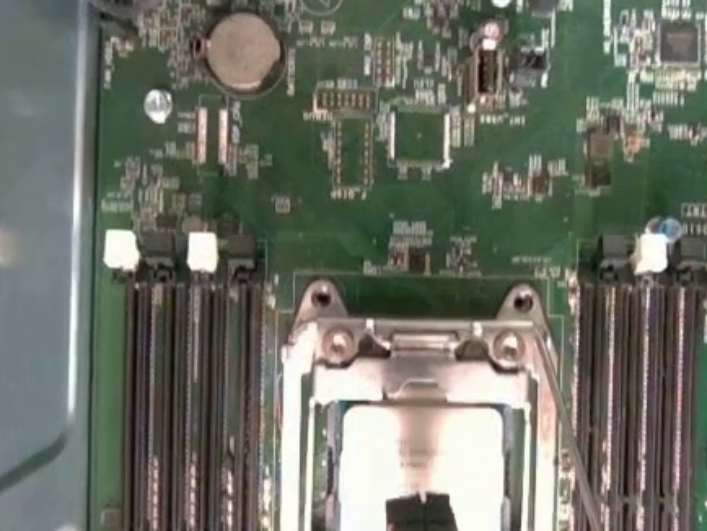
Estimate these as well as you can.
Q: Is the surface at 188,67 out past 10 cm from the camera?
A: Yes
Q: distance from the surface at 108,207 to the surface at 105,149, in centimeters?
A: 1.6 cm
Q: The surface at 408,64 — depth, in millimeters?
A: 179 mm
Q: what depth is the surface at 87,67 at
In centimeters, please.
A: 17.4 cm
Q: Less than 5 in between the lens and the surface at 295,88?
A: No
